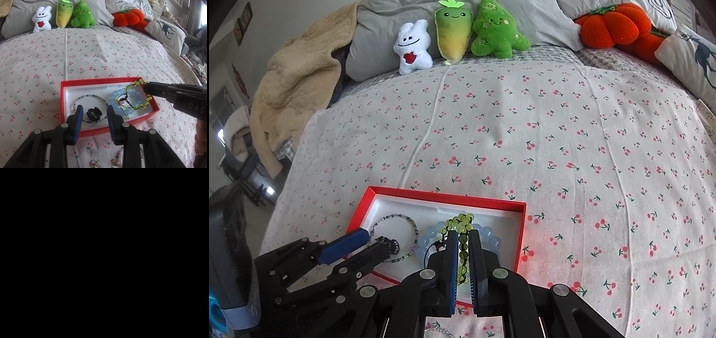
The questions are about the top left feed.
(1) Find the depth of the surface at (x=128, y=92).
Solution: 0.185 meters
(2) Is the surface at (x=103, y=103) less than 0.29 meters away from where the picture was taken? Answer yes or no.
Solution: yes
